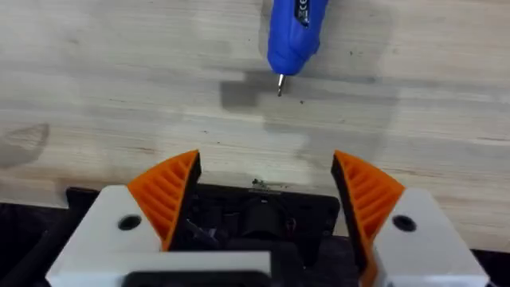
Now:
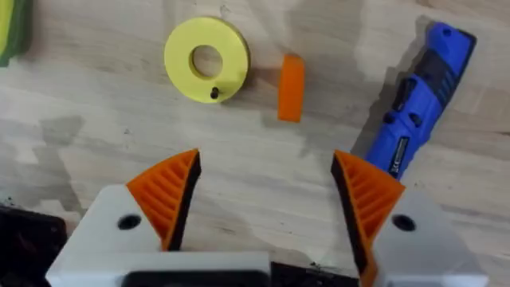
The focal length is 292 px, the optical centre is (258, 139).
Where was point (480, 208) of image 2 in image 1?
[440, 76]
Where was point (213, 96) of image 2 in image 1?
out of view
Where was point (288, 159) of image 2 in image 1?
[188, 41]
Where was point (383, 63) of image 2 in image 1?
out of view
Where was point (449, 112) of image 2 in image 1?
out of view
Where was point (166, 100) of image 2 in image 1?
out of view
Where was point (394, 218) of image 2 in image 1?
on the gripper
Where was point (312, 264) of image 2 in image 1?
[255, 181]
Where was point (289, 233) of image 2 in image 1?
[217, 144]
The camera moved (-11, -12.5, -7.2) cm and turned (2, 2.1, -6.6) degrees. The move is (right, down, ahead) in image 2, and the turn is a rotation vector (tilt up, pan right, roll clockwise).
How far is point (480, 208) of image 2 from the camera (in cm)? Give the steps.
Match in image 1: (440, 76)
Lens distortion: small
Corrected for the turn = (440, 76) rotated by (-2, -2.1, 6.6) degrees = (430, 108)
Shift in y = 108 - 208 = -100 px
Pixels from centre = 108 - 139 = -31 px
Depth = (focal length * move down - pixels from centre * move ahead) / shift = (292 * (-12.5) - (-31) * (-7.2)) / (-100) = (-3650 - 223.2) / (-100) = -3873.2 / (-100) = 38.7 cm
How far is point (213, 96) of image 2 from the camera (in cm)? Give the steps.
Match in image 1: out of view, so can't triangulate
Depth ≈ 31.0 cm
